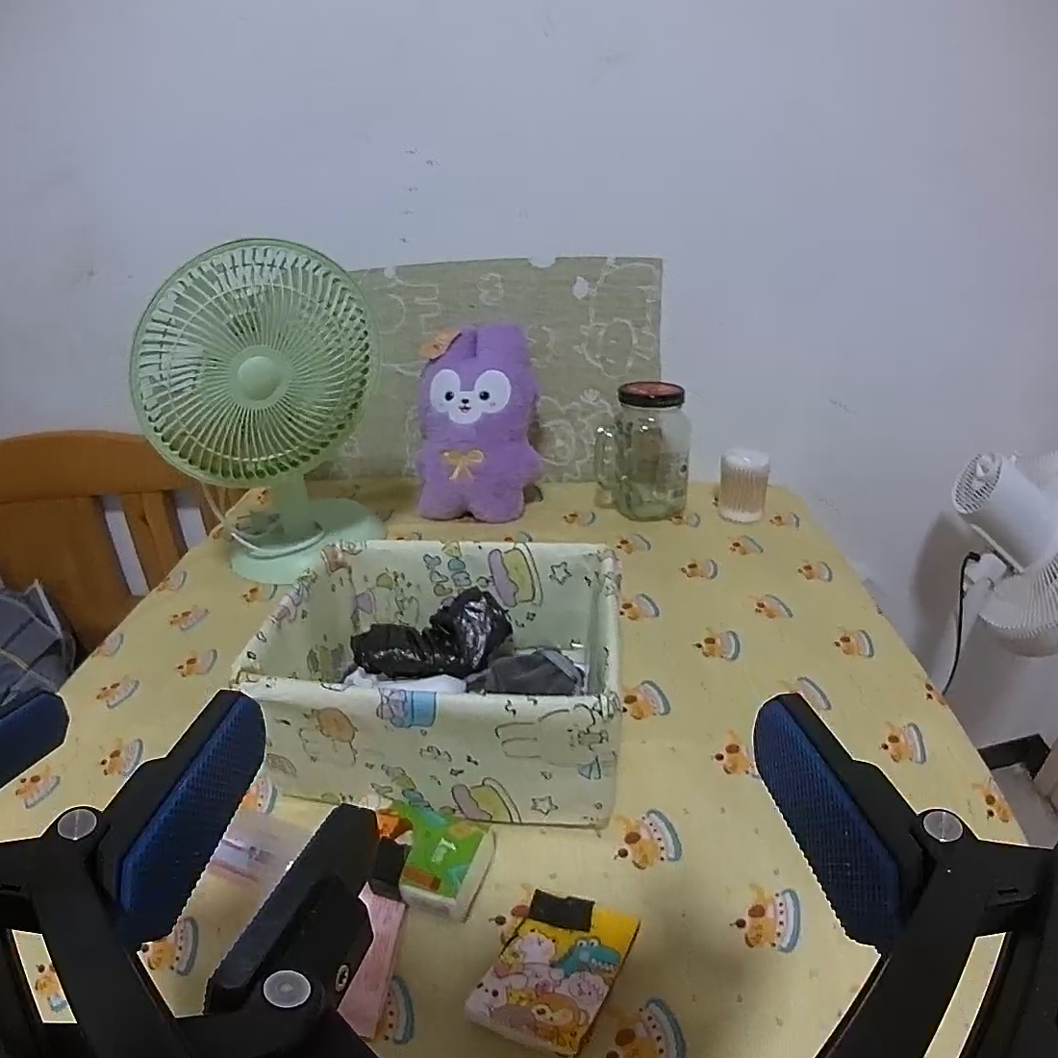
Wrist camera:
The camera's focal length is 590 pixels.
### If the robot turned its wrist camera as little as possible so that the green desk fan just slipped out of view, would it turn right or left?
right

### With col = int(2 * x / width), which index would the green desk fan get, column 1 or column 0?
column 0

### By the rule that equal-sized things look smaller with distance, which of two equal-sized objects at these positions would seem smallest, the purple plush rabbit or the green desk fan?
the purple plush rabbit

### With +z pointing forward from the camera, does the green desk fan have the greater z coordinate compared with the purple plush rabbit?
no

